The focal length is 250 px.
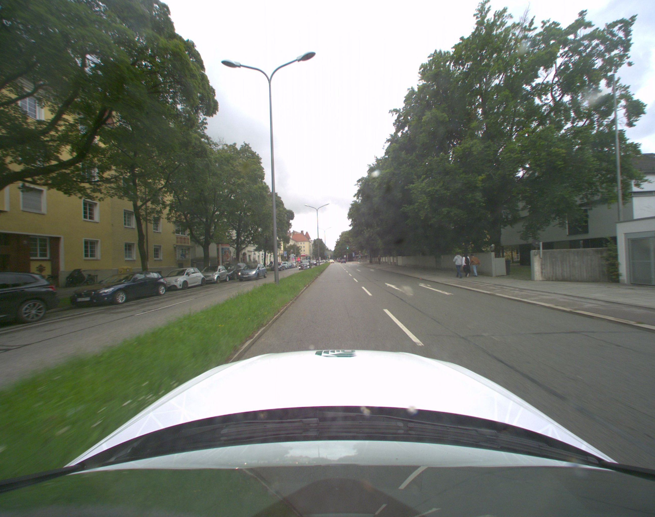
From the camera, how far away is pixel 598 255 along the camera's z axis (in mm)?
12611

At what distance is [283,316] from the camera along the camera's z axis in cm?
660

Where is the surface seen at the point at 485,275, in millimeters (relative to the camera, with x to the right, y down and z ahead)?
(10275, 1251, 16467)

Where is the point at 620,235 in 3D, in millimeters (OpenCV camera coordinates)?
(13997, -1044, 11913)

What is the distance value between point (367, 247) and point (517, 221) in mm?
40480

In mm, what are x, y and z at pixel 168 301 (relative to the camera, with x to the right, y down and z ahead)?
(-7523, 2011, 11255)

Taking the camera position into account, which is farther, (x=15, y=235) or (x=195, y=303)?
(x=15, y=235)

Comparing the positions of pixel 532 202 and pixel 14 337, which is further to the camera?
pixel 532 202

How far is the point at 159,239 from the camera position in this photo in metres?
27.4

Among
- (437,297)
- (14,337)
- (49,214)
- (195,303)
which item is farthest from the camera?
(49,214)

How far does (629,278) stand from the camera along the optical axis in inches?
458

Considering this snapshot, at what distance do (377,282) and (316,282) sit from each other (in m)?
4.10

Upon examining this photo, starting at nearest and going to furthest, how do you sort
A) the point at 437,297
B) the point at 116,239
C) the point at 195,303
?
the point at 437,297 → the point at 195,303 → the point at 116,239

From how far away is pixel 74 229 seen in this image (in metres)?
18.5

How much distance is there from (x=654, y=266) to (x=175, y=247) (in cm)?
3836

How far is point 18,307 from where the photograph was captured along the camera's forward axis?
24.1 feet

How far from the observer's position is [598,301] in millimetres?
7351

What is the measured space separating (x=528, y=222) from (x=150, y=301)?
2188 cm

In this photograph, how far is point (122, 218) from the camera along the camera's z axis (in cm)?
2273

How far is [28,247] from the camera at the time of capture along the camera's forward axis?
15778 mm

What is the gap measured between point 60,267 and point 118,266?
460 cm

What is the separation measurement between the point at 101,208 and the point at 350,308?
24705 millimetres
